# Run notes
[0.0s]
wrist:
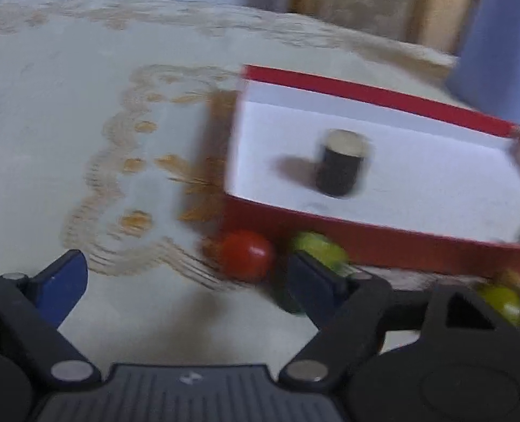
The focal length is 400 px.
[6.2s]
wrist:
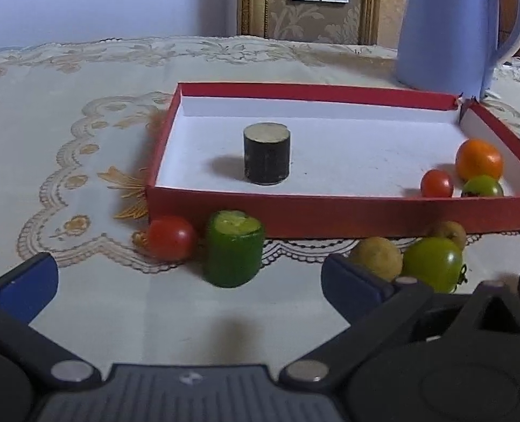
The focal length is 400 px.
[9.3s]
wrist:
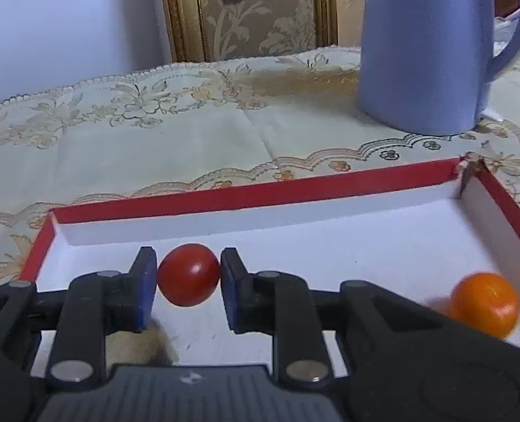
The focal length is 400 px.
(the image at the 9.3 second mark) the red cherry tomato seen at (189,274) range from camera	144 millimeters
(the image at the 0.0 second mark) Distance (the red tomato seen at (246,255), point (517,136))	357 millimeters
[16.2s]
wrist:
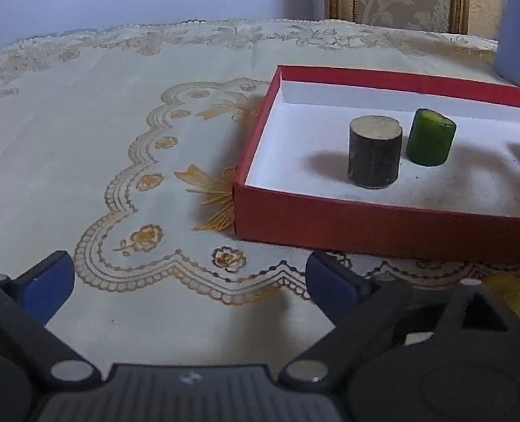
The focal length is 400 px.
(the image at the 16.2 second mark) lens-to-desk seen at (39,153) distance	279 millimeters
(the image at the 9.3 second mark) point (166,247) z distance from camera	268 millimeters
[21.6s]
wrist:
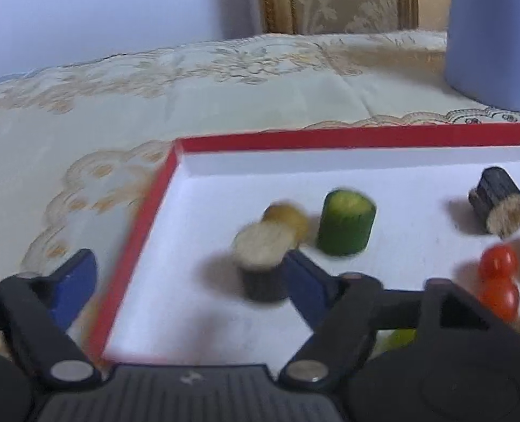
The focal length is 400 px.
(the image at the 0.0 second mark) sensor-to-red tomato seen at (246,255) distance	197 millimeters
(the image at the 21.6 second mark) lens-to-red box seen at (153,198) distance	253 millimeters
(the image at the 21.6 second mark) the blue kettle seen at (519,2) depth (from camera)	303 millimeters
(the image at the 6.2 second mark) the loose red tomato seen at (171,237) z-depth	210 millimeters
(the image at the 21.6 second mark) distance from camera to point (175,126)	384 millimeters
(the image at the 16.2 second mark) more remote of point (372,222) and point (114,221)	Point (114,221)
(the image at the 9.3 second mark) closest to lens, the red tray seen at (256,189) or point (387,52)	The red tray seen at (256,189)
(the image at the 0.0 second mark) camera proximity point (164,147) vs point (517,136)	Point (164,147)
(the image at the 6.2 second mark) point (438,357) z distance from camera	64 millimeters
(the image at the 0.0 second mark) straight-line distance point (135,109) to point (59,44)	186 millimeters
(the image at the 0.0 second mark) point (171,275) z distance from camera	197 millimeters
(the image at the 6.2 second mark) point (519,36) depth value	413 millimeters
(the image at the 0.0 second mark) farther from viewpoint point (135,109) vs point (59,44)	Point (59,44)
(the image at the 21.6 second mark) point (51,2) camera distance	709 millimeters
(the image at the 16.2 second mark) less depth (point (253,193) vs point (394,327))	Point (394,327)
